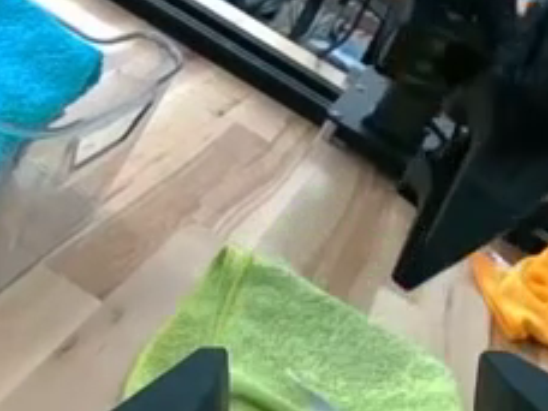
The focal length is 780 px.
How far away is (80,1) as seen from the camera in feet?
2.38

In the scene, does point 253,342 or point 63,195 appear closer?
point 253,342

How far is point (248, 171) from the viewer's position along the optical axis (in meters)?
0.61

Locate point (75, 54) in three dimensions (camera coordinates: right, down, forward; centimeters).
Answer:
(-10.8, -8.2, 43.5)

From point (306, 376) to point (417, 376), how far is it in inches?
2.88

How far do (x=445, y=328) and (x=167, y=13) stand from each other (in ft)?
1.35

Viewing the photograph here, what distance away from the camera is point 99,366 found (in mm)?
369

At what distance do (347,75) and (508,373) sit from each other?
788 mm

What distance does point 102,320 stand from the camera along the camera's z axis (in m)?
0.40

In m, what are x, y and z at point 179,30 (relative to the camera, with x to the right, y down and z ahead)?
(-0.091, -0.167, 0.762)

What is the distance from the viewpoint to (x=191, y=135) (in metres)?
0.61

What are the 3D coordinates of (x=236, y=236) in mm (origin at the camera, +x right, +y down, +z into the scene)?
(-25, 22, 523)

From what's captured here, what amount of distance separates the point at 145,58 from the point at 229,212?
0.21 meters

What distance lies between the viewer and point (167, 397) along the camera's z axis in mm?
86

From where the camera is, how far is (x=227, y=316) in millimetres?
431

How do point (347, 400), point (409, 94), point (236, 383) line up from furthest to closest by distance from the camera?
point (409, 94), point (347, 400), point (236, 383)

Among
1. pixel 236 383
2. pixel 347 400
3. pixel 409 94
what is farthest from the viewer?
pixel 409 94

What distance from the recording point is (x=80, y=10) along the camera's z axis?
711 mm

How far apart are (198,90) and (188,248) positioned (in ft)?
0.80

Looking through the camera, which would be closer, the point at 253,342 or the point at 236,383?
the point at 236,383

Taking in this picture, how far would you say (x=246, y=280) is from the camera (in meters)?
0.45

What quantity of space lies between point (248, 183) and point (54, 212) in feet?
0.59
